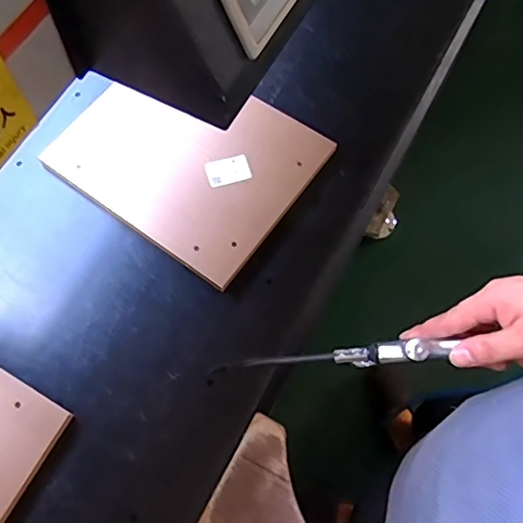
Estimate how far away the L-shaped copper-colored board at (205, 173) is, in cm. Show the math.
Endpoints: (99, 96), (279, 223)
Physical span: about 32.9 cm
Apparent span = sqrt((279 - 99)^2 + (223 - 96)^2) = 220 px
Focal length: about 540 px
Distance from the camera = focal length * physical span / apparent span = 540 * 32.9 / 220 = 80.8 cm
